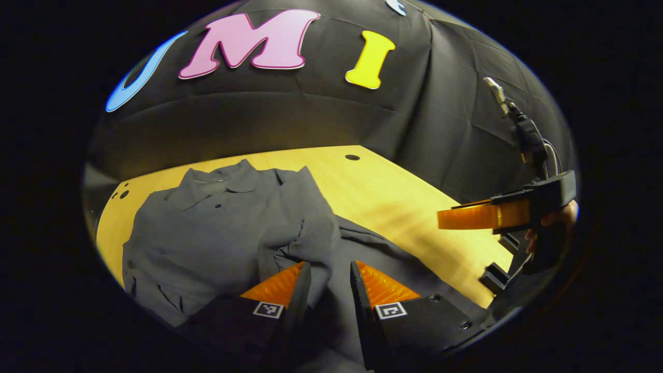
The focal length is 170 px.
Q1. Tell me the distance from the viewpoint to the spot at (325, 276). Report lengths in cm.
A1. 17.0 centimeters

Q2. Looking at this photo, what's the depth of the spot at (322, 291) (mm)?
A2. 153 millimeters

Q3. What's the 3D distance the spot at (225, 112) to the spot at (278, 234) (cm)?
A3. 41.4 centimeters

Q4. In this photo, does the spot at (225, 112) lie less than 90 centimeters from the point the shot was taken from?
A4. Yep

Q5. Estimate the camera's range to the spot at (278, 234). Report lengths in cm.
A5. 21.7 centimeters

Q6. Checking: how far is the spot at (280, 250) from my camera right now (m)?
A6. 0.195 meters

